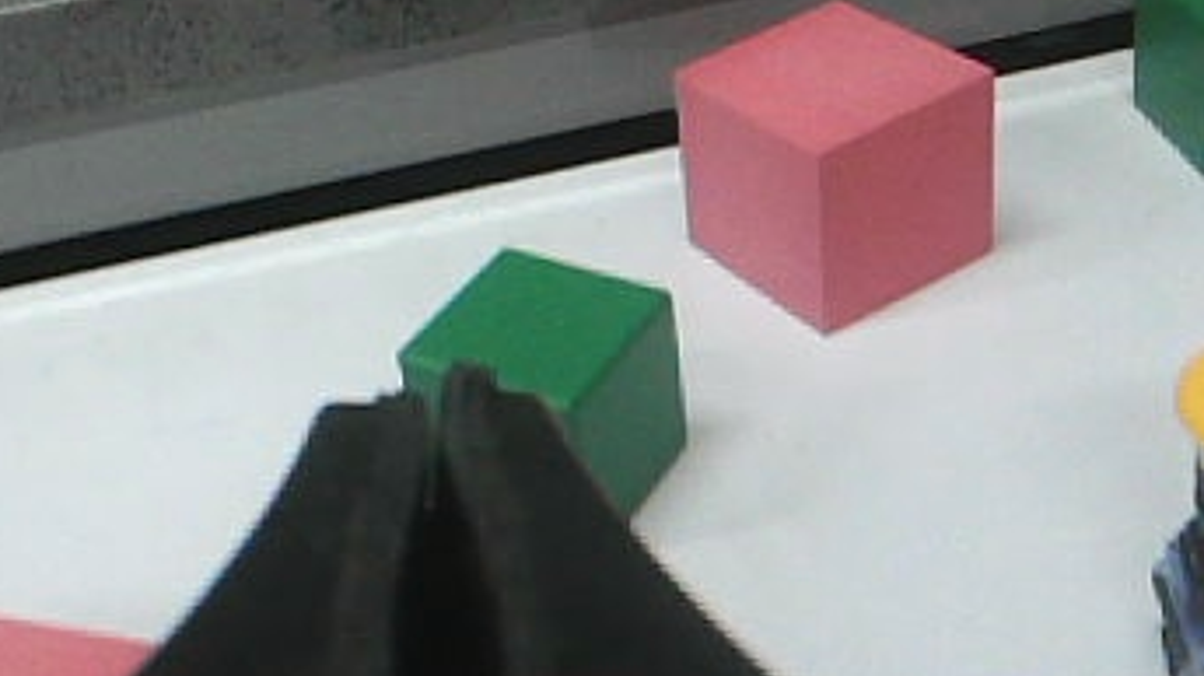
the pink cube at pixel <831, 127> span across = 9.1cm.
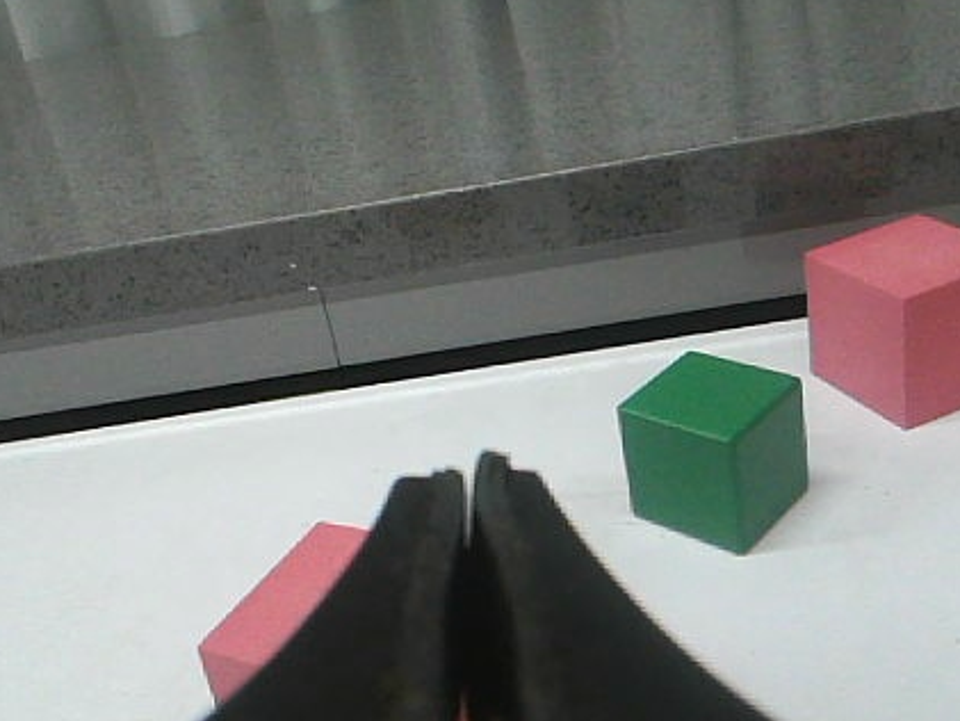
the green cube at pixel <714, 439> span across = 7.3cm.
